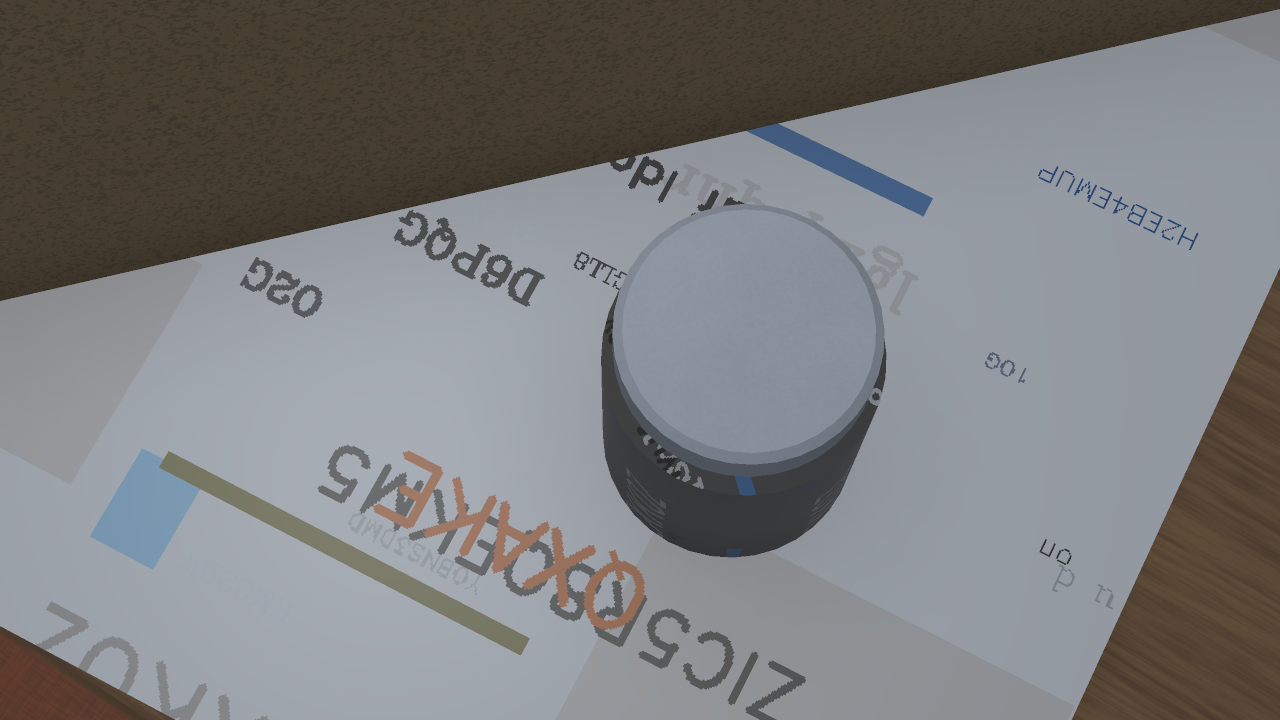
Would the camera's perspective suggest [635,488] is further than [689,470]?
Yes

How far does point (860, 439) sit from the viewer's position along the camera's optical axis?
1.600ft

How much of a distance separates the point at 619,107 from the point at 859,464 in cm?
10.6

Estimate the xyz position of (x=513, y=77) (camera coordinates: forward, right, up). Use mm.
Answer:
(516, -29, 64)

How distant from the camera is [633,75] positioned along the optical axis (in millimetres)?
532

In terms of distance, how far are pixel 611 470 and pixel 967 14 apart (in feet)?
0.459

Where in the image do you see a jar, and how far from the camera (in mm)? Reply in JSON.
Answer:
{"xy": [739, 378], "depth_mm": 468}

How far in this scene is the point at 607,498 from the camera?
21.96 inches

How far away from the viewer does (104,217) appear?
0.535m

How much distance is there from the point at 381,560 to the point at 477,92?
0.388 feet

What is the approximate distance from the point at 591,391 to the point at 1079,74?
0.503 ft

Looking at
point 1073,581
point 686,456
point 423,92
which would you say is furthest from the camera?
point 1073,581

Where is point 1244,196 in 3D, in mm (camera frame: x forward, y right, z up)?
(581, 155, 42)

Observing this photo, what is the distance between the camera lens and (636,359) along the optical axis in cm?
46.9

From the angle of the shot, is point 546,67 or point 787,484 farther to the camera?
point 546,67

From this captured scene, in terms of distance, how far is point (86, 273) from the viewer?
22.31 inches

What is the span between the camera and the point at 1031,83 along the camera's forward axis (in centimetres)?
59.0

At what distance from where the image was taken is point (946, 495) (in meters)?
0.559
